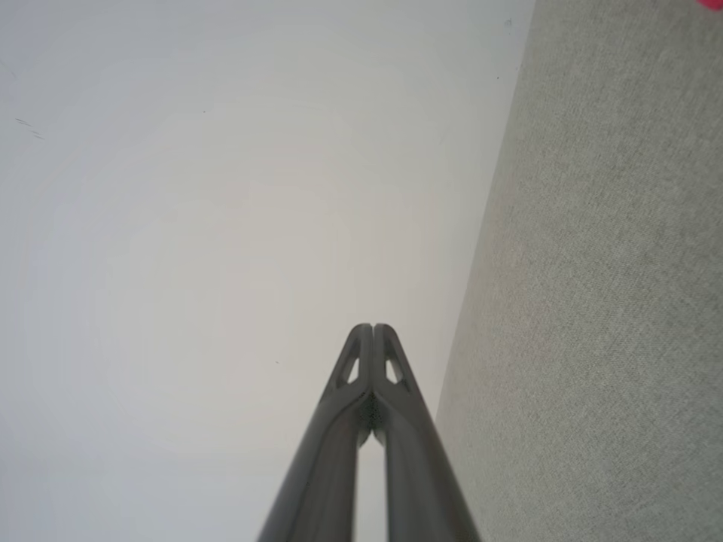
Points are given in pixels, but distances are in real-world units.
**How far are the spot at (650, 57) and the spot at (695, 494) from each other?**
Approximately 7.2 inches

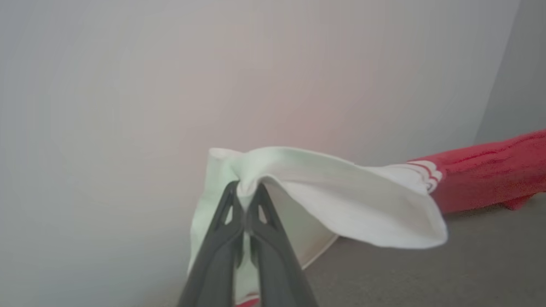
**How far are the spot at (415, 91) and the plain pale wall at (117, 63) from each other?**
Approximately 16.2 inches

